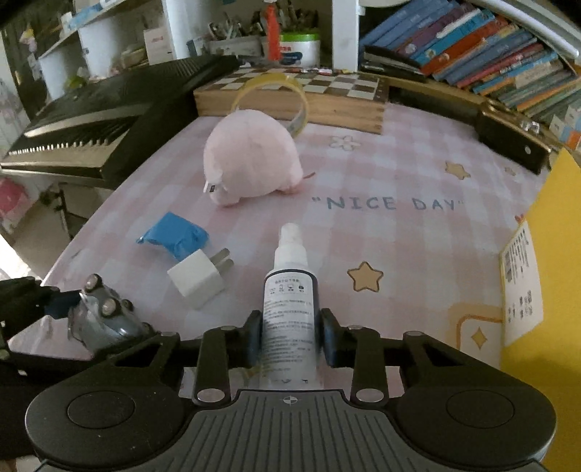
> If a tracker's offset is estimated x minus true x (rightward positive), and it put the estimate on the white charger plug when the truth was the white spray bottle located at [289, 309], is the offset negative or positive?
negative
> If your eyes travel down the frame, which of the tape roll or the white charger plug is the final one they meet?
the white charger plug
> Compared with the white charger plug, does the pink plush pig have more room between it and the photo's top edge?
no
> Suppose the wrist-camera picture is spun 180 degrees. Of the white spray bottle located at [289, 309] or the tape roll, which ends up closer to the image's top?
the white spray bottle
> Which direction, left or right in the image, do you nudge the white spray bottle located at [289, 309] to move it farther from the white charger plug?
right
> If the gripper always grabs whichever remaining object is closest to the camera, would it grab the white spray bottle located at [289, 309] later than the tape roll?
no
